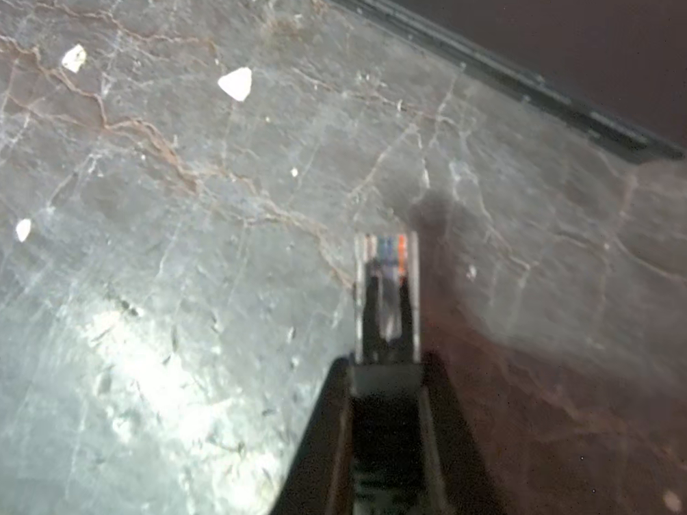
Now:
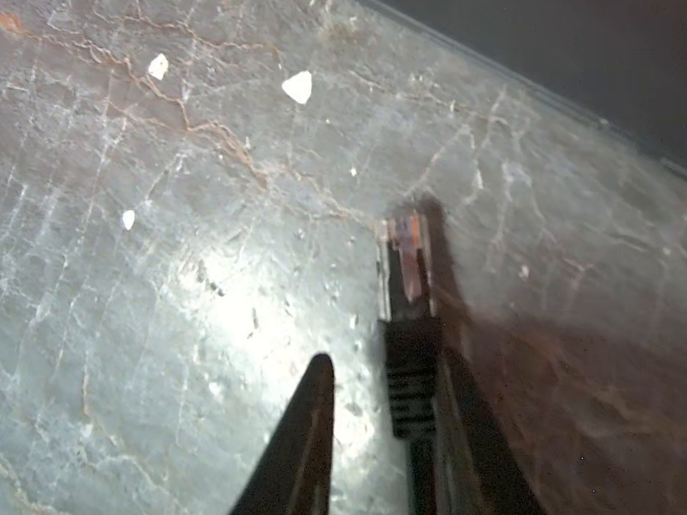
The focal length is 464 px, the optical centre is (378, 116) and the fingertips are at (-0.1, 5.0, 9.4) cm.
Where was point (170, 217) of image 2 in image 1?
[76, 225]
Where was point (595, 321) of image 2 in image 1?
[542, 319]
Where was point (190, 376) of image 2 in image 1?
[89, 413]
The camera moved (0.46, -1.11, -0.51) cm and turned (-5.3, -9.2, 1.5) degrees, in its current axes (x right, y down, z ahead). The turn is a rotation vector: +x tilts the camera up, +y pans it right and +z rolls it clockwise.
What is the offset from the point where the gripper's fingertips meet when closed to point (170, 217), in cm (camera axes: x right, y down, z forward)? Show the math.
Match in image 1: (76, 225)
Lens distortion: small
With the camera's turn undone = (76, 225) rotated by (5.3, 9.2, -1.5) degrees = (179, 180)
Parallax in y = 180 − 217 = -37 px
Pixels from centre = 180 − 116 = 64 px
Depth = (focal length × move down − pixels from centre × move ahead) ÷ parallax = (464 × (-1.11) − 64 × (-0.51)) ÷ (-37) = (-515.04 − (-32.64)) ÷ (-37) = -482.4 ÷ (-37) = 13.0 cm
Right of the camera ≈ -5.8 cm
Down from the camera ≈ 2.6 cm
From the fingertips = (right, down, depth) − fingertips = (-5.8, 2.6, 13.0) − (-0.1, 5.0, 9.4) = (-5.7, -2.4, 3.6) cm
Would closing now pinch that exact spot? no
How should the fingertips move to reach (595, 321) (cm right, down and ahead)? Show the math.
Match in image 1: (542, 319)
Lens distortion: small
With the camera's turn undone = (542, 319) rotated by (5.3, 9.2, -1.5) degrees = (629, 277)
Parallax in y = 277 − 321 = -44 px
Pixels from centre = 277 − 116 = 161 px
Depth = (focal length × move down − pixels from centre × move ahead) ÷ parallax = (464 × (-1.11) − 161 × (-0.51)) ÷ (-44) = (-515.04 − (-82.11)) ÷ (-44) = -432.93 ÷ (-44) = 9.8 cm
Right of the camera ≈ 4.6 cm
Down from the camera ≈ 4.1 cm
From the fingertips = (right, down, depth) − fingertips = (4.6, 4.1, 9.8) − (-0.1, 5.0, 9.4) = (4.7, -0.9, 0.4) cm
Would closing now pinch that exact spot? maybe
